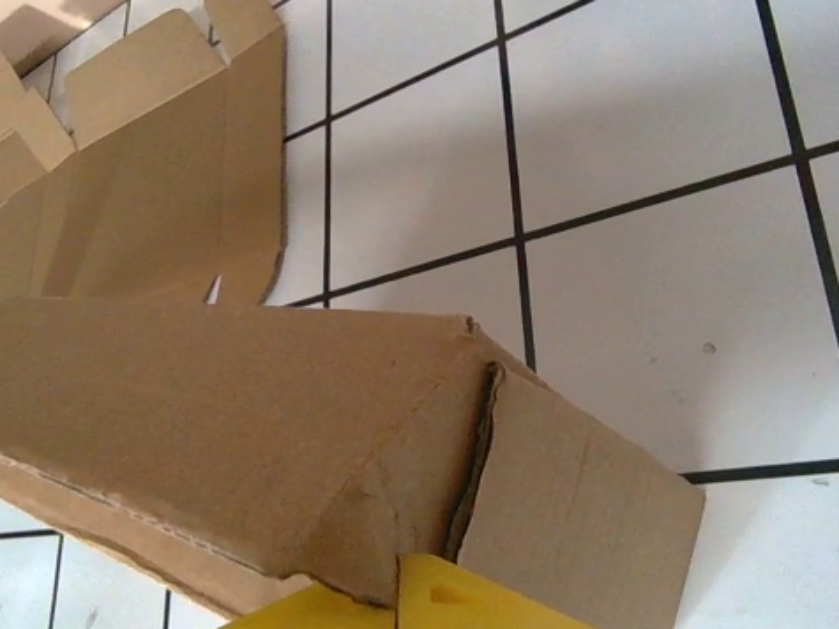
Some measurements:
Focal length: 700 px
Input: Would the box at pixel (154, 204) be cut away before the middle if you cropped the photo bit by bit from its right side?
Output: No
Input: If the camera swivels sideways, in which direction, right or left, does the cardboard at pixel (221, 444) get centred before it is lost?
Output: Left
